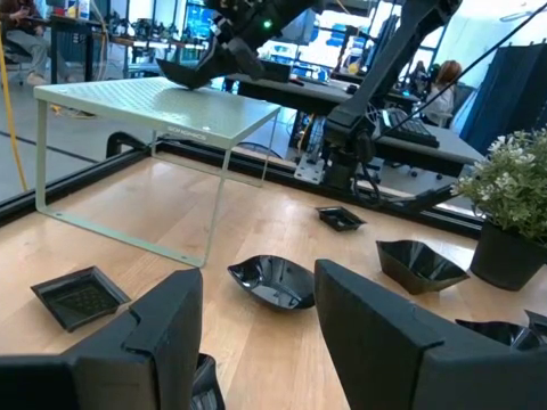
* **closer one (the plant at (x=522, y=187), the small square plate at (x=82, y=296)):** The small square plate
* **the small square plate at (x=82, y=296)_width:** 6 cm
